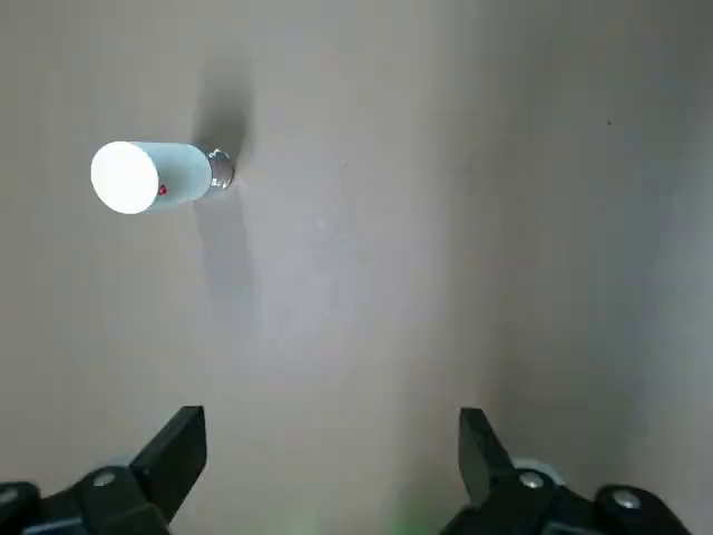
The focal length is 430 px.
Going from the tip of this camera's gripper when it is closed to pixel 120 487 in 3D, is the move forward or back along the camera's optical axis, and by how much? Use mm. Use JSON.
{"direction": "back", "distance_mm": 62}

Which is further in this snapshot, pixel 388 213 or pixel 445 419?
pixel 445 419

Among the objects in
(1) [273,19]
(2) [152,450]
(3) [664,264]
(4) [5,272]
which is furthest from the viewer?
(4) [5,272]

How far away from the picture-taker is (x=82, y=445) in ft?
2.100

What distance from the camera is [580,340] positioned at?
0.549 meters

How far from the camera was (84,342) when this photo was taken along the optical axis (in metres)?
0.595

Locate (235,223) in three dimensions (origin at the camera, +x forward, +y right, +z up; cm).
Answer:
(53.8, -15.3, 6.3)

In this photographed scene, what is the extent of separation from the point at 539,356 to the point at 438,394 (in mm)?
141

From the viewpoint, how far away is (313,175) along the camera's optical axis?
51.6 cm

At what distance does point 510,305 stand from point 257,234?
32.9cm

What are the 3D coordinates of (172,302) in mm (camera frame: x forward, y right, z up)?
(571, -247, -38)

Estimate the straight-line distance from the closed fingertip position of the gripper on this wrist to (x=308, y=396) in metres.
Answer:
0.458

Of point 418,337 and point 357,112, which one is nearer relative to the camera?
point 357,112

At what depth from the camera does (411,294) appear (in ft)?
1.796

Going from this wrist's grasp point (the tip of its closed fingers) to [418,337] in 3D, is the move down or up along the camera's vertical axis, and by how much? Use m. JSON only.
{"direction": "down", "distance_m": 0.032}

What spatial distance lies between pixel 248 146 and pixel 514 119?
1.008ft

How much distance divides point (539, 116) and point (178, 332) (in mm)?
524

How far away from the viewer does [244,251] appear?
54.6 centimetres

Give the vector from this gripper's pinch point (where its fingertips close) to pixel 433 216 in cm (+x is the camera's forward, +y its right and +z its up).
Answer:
(36.4, 9.9, 11.9)

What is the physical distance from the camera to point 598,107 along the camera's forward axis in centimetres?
47.6

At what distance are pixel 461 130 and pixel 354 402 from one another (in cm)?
37.5

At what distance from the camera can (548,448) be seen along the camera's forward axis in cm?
59.2

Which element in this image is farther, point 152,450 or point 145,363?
point 145,363

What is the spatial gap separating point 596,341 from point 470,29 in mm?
404

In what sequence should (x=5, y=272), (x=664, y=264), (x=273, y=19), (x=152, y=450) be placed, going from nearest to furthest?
(x=152, y=450) < (x=273, y=19) < (x=664, y=264) < (x=5, y=272)

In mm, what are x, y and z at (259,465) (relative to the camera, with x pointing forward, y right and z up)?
(630, -146, -281)

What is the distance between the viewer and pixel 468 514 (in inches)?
3.08
